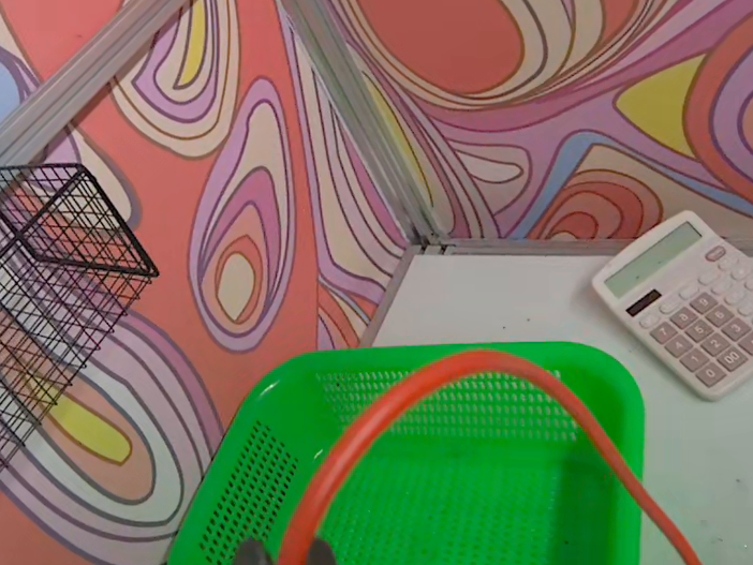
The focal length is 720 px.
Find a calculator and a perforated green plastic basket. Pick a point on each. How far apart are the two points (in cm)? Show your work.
Calculator: pixel (702, 303), depth ≈ 63.9 cm
Perforated green plastic basket: pixel (480, 526), depth ≈ 61.3 cm
Gap in the image plane ≈ 26.8 cm
Depth gap = 63.9 - 61.3 = 2.6 cm
Distance = sqrt(gap in the image plane^2 + depth gap^2) = sqrt(26.8^2 + 2.6^2) = 26.9 cm
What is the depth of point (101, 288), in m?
0.650
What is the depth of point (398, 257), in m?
0.962
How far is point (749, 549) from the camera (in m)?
0.508
